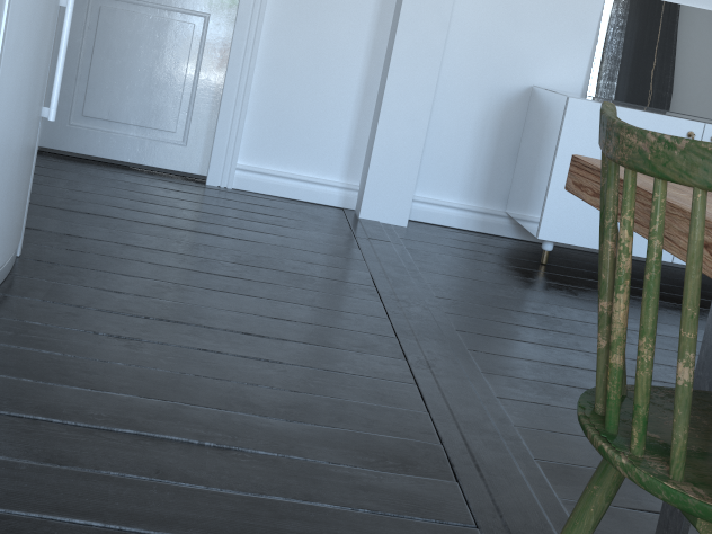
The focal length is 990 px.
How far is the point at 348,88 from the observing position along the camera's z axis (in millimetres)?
4535

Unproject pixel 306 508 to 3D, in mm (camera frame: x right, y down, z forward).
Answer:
(-89, 427, 1849)

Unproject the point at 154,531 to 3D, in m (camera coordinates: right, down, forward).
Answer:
(-0.33, 0.42, 1.67)

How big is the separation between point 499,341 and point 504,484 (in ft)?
3.33

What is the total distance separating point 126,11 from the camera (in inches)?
173

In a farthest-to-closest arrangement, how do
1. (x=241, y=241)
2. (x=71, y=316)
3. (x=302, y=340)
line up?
1. (x=241, y=241)
2. (x=302, y=340)
3. (x=71, y=316)

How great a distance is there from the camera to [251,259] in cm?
343

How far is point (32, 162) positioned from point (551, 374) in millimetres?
1587

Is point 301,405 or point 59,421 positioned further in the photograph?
point 301,405

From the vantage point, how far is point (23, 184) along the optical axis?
2.65 m

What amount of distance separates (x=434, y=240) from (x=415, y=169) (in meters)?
0.34

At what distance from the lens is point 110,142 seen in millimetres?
4544

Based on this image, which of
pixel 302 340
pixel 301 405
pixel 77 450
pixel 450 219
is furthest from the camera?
pixel 450 219

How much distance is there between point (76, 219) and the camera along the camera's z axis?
3.49 metres

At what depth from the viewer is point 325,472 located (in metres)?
2.00

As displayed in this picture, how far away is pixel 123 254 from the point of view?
125 inches

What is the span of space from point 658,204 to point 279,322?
1.83 m

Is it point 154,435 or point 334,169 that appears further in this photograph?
point 334,169

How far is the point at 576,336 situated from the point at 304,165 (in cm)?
174

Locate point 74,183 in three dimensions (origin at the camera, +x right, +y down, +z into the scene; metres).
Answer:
(-1.16, -0.34, 4.04)

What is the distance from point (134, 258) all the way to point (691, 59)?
9.46 feet

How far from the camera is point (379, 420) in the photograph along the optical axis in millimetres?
2306

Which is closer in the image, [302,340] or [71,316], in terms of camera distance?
[71,316]
